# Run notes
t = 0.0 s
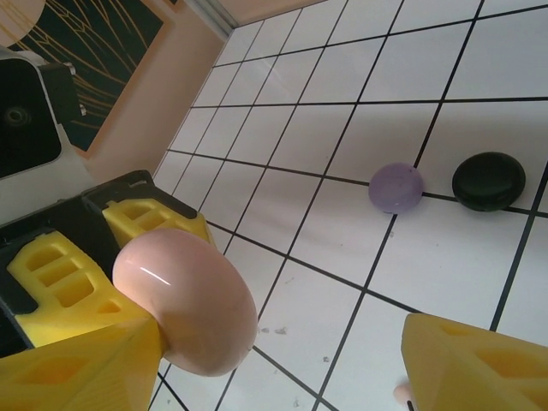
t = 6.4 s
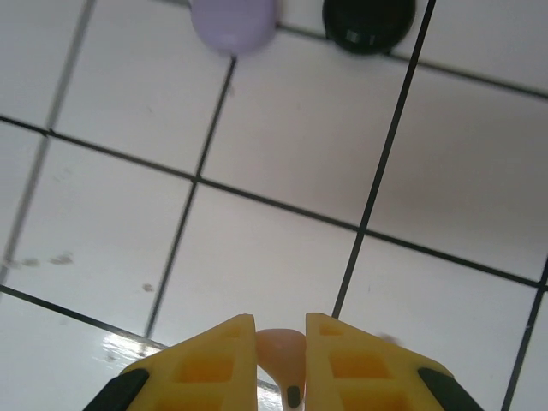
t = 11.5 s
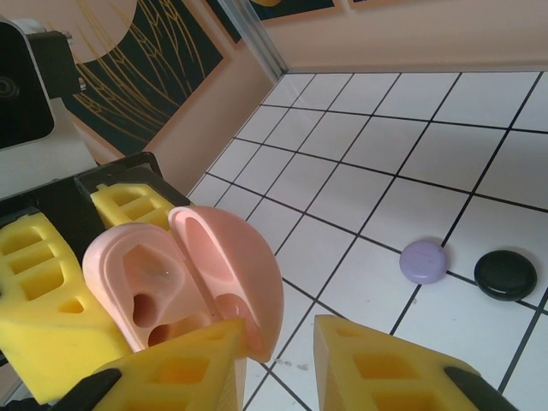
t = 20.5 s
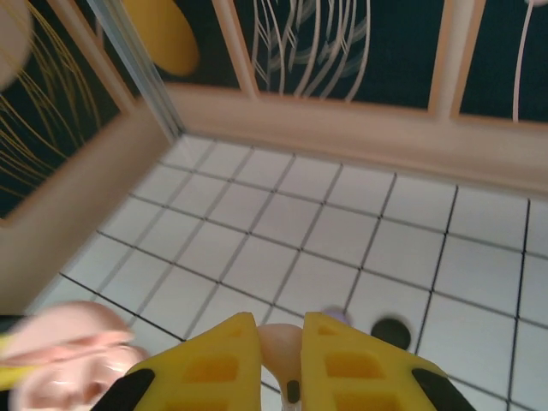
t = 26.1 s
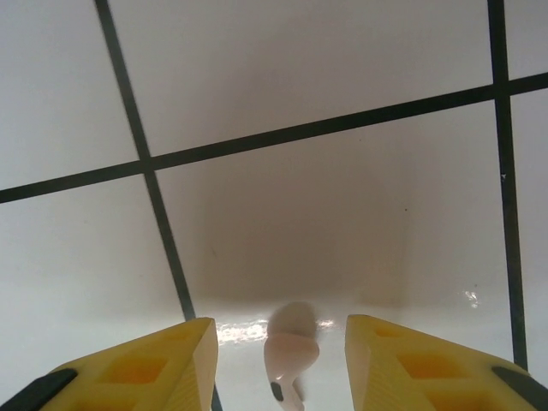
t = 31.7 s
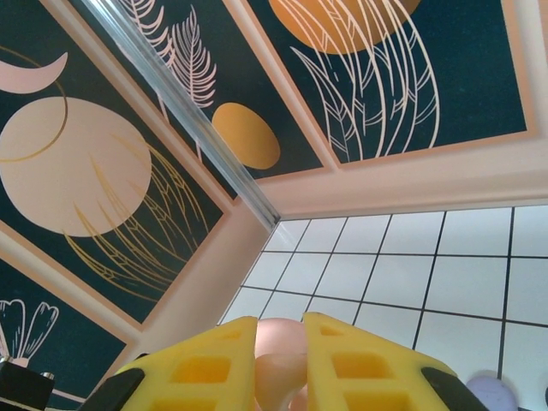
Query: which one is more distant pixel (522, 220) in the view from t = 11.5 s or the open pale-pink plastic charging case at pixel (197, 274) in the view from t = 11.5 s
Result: pixel (522, 220) in the view from t = 11.5 s
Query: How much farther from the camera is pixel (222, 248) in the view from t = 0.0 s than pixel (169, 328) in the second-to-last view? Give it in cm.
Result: 36.7
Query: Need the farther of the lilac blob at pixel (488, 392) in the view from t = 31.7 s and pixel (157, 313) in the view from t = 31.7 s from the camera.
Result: pixel (157, 313) in the view from t = 31.7 s
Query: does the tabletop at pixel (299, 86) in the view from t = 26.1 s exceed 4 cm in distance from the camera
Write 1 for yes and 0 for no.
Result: 1
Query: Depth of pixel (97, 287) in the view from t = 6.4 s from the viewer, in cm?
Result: 20.2
